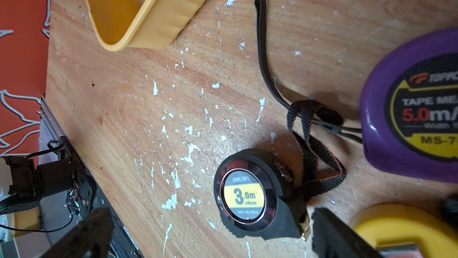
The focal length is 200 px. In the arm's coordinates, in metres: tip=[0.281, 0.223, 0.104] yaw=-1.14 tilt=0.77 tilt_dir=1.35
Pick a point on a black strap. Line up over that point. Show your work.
Black strap: pixel (317, 182)
Where the gripper would land: (266, 182)
Gap right in the picture ≈ 0.026 m
Gap up in the picture ≈ -0.002 m
Picture right, in the arm's axes = (cos(yaw), sin(yaw)) = (cos(-1.14), sin(-1.14)) = (0.418, -0.909)
Picture up, in the arm's axes = (-sin(yaw), cos(yaw)) = (0.909, 0.418)
Move = gap right * picture right + gap up * picture up = 0.026 * (0.418, -0.909) + (-0.002) * (0.909, 0.418) = (0.009, -0.024) m
Goal = tip + move = (0.281, 0.223) + (0.009, -0.024) = (0.290, 0.199) m
Distance to move = sqrt(0.009^2 + (-0.024)^2) = 0.026 m
Lined up already (within 0.02 m)? 0.026 >= 0.02, so no
